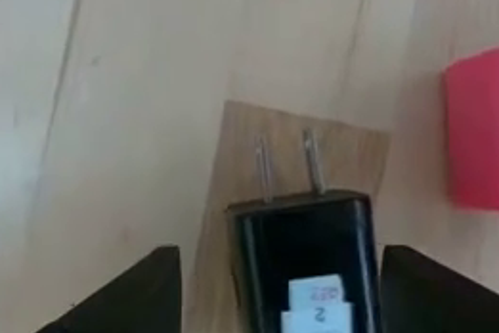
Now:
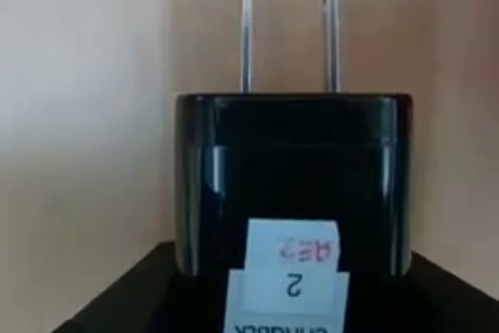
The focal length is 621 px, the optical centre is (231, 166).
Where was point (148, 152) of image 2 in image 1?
[193, 206]
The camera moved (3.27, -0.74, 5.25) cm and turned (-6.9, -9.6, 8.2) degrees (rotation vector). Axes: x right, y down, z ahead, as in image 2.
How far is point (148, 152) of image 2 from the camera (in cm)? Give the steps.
In image 1: (193, 206)
Lens distortion: small
Corrected for the turn = (193, 206) rotated by (6.9, 9.6, -8.2) degrees = (298, 129)
Shift in x = 298 − 148 = 150 px
Pixels from centre = 298 − 231 = 67 px
Depth = (focal length × move right − pixels from centre × move ahead) ÷ shift = (621 × 3.27 − 67 × 5.25) ÷ 150 = (2030.67 − 351.75) ÷ 150 = 1678.92 ÷ 150 = 11.2 cm
